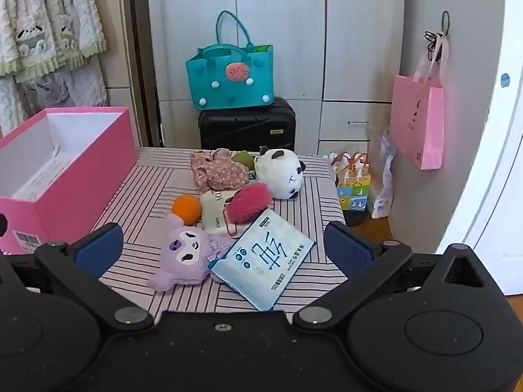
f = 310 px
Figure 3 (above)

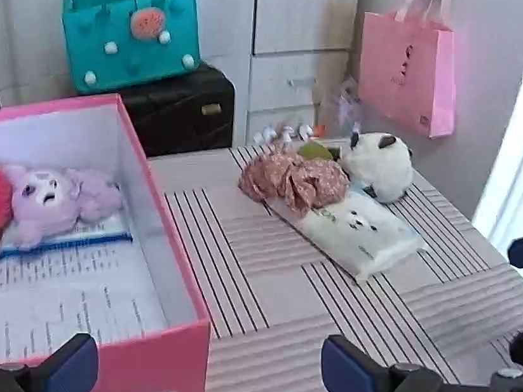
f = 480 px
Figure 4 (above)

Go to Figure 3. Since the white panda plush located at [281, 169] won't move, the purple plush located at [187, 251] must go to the right in the image to meet it.
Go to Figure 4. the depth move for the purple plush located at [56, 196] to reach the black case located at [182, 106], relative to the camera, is farther
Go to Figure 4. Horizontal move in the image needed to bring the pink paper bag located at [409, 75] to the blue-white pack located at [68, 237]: left.
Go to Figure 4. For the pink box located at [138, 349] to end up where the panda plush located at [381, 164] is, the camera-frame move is 21.4 centimetres to the right, 12.7 centimetres up and 24.5 centimetres forward.
